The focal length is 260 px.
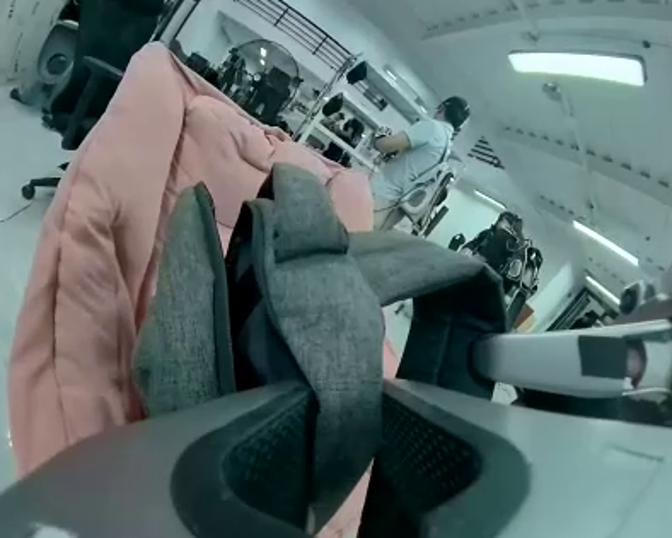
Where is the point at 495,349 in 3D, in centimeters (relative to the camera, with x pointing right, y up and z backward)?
(7.9, -4.1, -11.4)

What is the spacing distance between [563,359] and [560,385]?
12mm

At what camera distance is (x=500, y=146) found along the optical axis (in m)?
3.47

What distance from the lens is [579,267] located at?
427.6cm

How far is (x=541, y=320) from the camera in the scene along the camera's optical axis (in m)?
4.92

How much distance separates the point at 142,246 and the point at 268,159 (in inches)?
11.53

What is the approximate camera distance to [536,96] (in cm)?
213.6

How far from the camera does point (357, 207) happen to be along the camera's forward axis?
0.66 m

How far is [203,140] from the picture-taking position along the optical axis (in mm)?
411

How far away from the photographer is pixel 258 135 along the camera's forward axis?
1.570 ft

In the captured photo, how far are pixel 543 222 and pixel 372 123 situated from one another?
14.063 feet

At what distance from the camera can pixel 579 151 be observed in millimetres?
2297

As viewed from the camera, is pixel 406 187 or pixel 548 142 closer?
pixel 406 187

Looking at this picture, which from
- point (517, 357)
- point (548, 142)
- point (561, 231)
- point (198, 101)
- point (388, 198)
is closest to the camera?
point (517, 357)

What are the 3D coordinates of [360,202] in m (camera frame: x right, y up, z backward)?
(0.065, 0.178, -0.671)

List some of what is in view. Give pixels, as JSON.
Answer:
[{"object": "backpack", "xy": [321, 284]}]

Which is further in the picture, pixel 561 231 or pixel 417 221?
pixel 561 231

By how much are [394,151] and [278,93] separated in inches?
101.09
